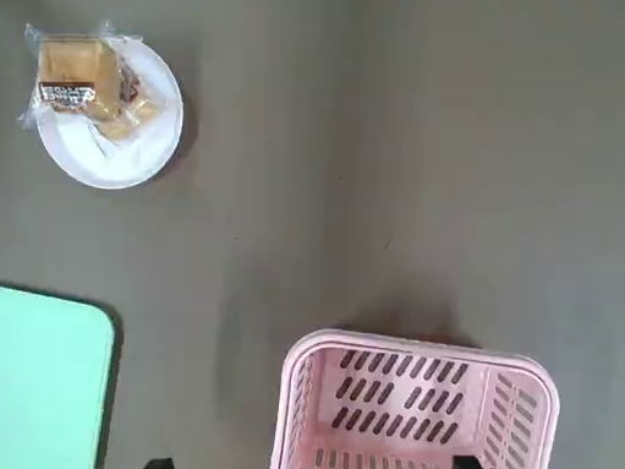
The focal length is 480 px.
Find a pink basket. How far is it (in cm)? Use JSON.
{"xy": [379, 410], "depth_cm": 62.3}
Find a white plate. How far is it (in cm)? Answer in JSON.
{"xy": [82, 153], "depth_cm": 59.5}
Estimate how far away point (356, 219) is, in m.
0.598
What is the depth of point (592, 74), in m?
0.569
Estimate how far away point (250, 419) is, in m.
0.632
